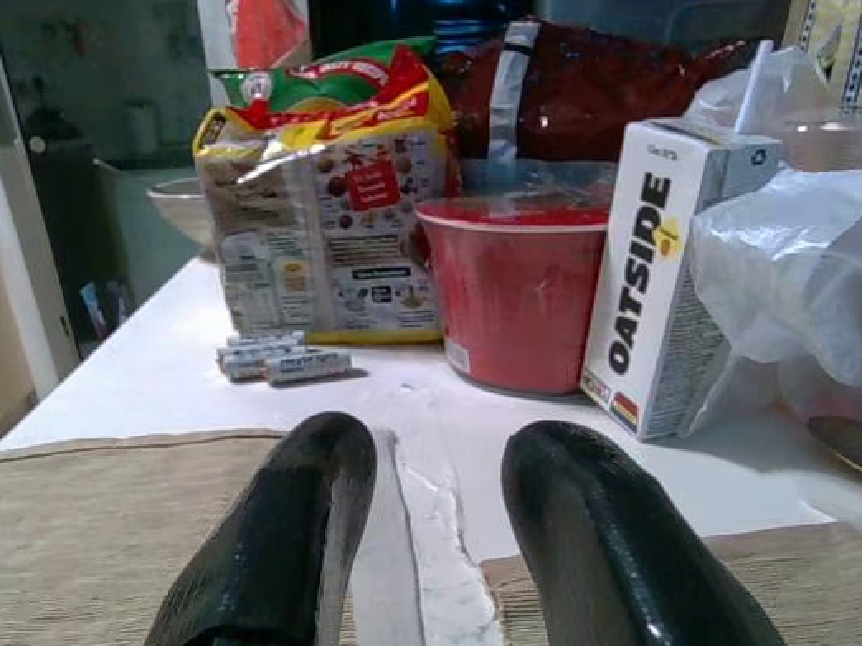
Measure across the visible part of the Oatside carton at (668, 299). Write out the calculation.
Physical size ≈ 12.5 cm
Opposite edges: (639, 436), (706, 126)
Size in the image = √((706 - 639)² + (436 - 126)²) = 317 px
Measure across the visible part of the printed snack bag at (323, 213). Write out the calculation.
Physical size ≈ 14.7 cm
Opposite edges: (217, 237), (454, 185)
Size in the image = √((454 - 217)² + (237 - 185)²) = 243 px
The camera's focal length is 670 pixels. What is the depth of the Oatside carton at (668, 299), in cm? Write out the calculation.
Distance = focal length · physical size / size in the image = 670 · 12.5 / 317 = 26.4 cm
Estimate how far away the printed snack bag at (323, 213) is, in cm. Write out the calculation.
Distance = focal length · physical size / size in the image = 670 · 14.7 / 243 = 40.5 cm
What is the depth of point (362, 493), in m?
0.102
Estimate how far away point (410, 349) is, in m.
0.407
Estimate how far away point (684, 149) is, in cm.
23.3
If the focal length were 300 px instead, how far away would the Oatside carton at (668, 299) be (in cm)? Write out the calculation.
Distance = focal length · physical size / size in the image = 300 · 12.5 / 317 = 11.8 cm
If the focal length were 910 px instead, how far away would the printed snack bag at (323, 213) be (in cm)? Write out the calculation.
Distance = focal length · physical size / size in the image = 910 · 14.7 / 243 = 55.0 cm
